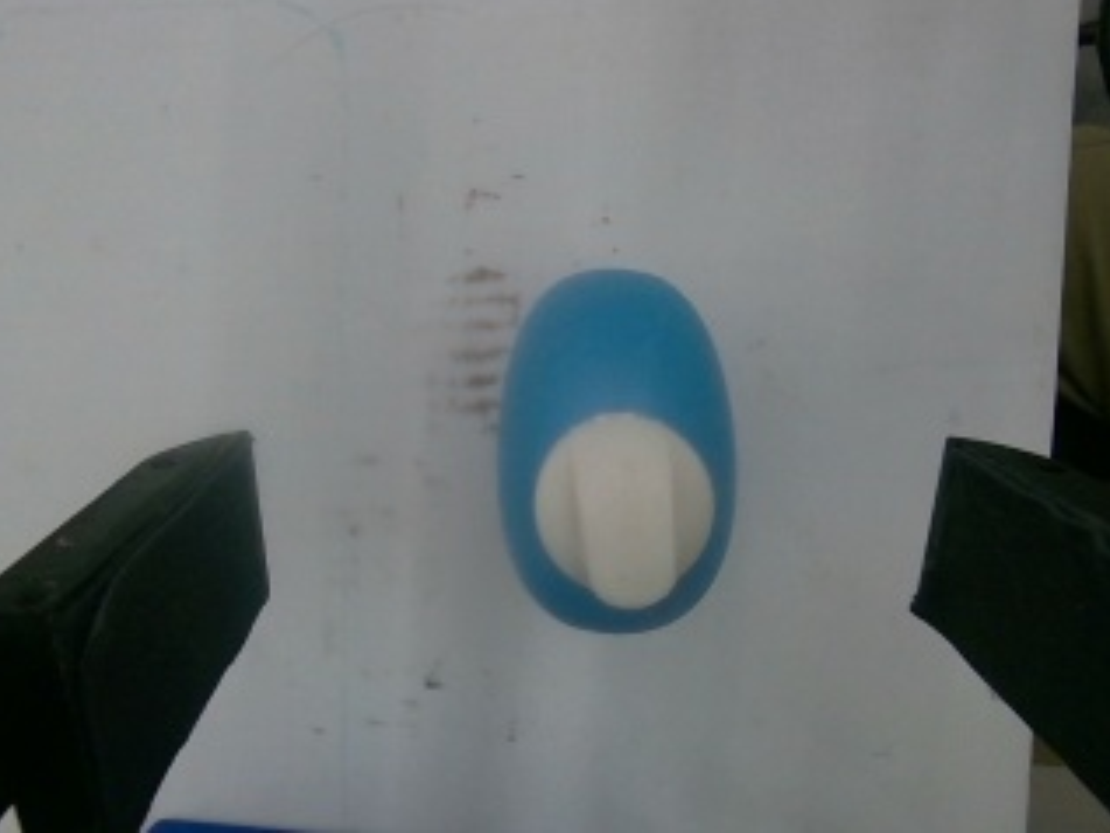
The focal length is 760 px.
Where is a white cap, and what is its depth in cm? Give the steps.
Location: (625, 495)
Edges: (559, 441), (685, 568)
Apparent size = √((685 − 559)² + (568 − 441)²) = 179 px
True size ≈ 3.3 cm
Distance from the camera = focal length × true size ÷ apparent size = 760 × 3.3 ÷ 179 = 14.0 cm
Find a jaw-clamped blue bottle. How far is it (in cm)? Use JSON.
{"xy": [614, 414], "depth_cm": 14.5}
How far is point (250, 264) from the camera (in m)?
0.34
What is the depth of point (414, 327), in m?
0.33
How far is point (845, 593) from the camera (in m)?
0.32
